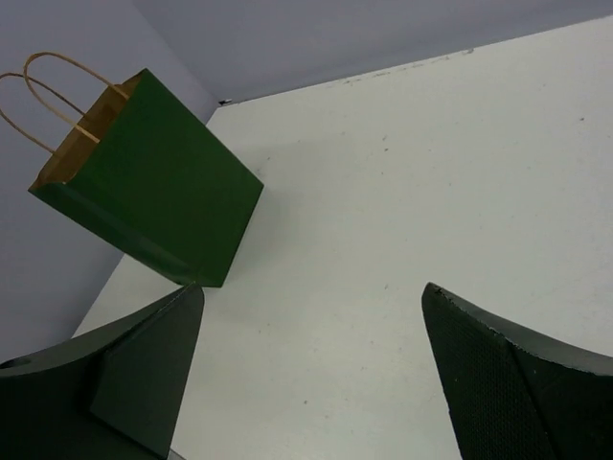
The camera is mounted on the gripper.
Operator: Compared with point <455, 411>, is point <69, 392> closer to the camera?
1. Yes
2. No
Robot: 1. Yes
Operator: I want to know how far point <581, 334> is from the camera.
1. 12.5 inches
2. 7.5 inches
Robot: 1. 12.5 inches
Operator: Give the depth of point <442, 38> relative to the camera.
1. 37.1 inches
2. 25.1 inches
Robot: 2. 25.1 inches
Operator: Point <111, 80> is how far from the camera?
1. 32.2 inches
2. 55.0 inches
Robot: 1. 32.2 inches
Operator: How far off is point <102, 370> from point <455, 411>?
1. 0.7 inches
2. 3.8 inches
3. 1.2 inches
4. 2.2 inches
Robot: 2. 3.8 inches
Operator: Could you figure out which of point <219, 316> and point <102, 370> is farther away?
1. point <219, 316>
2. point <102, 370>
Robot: 1. point <219, 316>
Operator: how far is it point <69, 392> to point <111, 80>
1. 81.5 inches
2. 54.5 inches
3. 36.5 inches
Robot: 3. 36.5 inches
